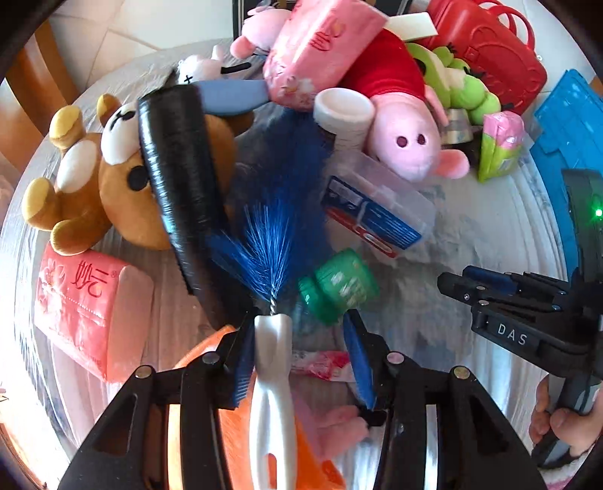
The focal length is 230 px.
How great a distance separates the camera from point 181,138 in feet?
0.282

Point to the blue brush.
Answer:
(270,392)

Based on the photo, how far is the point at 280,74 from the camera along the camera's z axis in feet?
0.482

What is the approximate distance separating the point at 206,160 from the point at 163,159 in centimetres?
2.1

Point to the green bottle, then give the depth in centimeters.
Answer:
(339, 285), 13.8 centimeters

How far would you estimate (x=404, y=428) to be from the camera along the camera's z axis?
42mm

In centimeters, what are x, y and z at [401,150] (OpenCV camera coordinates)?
(7.8, -7.9, 15.3)

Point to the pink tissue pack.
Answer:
(89, 298)

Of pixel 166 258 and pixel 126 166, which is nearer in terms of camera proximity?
pixel 126 166

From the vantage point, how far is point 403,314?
0.178 metres

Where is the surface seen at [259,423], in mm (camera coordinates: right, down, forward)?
(-17, 73, 79)

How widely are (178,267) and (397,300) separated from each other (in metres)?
0.184

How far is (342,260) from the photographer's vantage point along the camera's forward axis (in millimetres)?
143

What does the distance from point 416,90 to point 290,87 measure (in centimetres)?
12.1

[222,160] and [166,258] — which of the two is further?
[166,258]

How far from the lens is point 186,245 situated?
10.6cm

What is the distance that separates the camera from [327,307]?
139 millimetres

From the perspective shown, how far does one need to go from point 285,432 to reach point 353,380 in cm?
9.7

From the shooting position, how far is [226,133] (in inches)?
5.40

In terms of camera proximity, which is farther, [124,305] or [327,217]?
[327,217]
